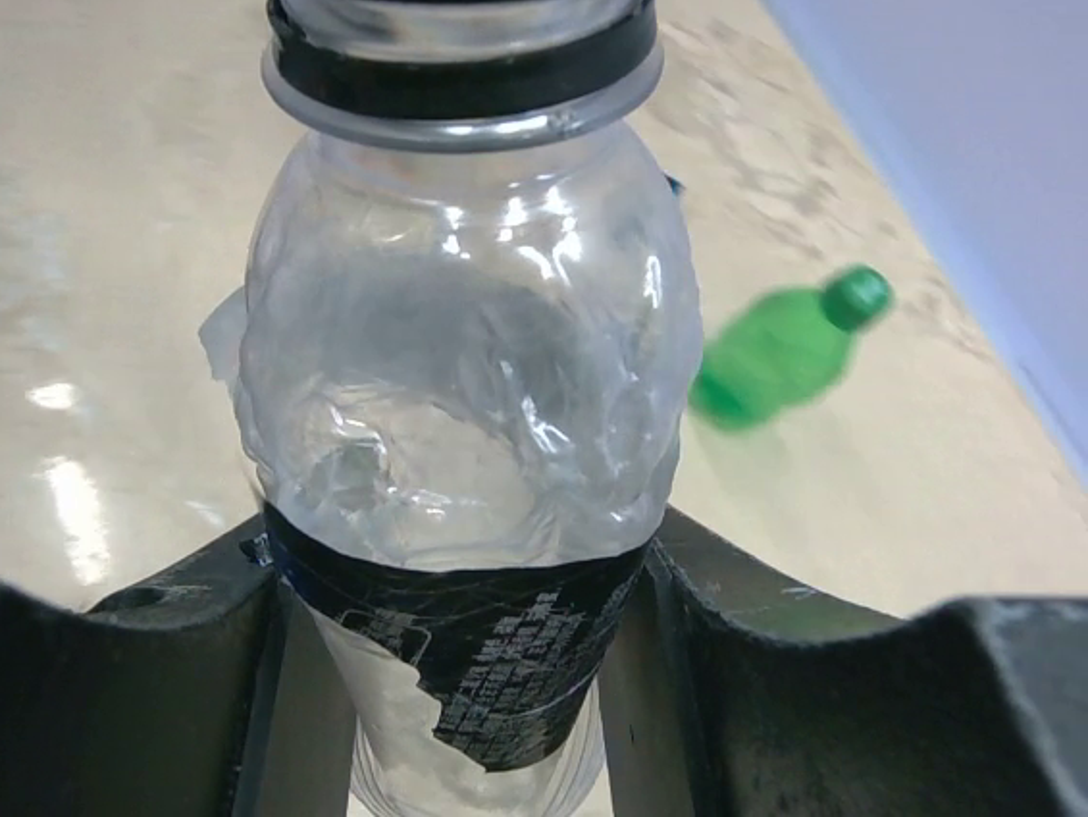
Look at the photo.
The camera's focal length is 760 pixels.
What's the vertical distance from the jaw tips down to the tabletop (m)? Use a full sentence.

The fingertips are 0.307 meters off the tabletop.

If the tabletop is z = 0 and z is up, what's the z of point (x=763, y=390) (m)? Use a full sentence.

Measured up from the tabletop, point (x=763, y=390) is at 0.067 meters.

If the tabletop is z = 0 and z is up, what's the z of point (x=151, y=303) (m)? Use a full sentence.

Measured up from the tabletop, point (x=151, y=303) is at 0.000 meters.

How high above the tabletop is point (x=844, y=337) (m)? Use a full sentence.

Measured up from the tabletop, point (x=844, y=337) is at 0.133 meters.

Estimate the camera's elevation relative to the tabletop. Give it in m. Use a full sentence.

The lens's height over the tabletop is 0.449 meters.

